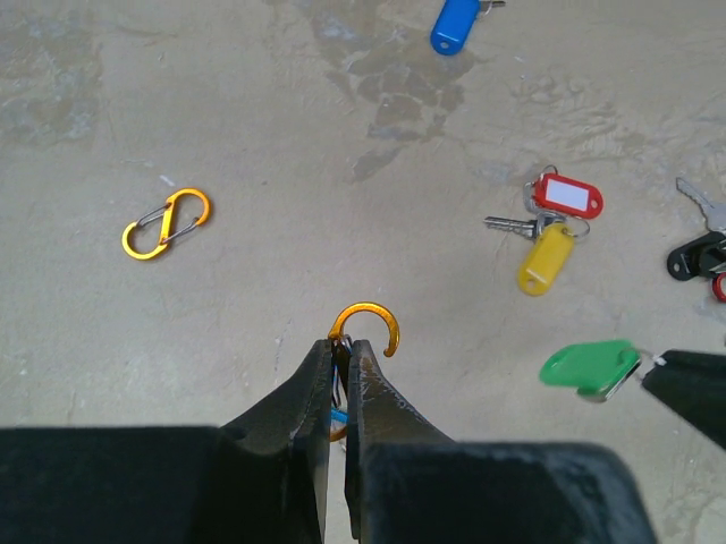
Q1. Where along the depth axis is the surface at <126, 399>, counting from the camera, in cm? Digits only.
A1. 22.9

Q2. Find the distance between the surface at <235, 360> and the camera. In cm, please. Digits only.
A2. 24.0

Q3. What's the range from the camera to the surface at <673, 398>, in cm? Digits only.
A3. 13.0

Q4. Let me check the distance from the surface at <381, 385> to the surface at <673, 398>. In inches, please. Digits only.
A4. 3.7

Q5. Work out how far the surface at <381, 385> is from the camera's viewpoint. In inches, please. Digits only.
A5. 4.0

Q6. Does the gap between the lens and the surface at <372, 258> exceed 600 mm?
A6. no

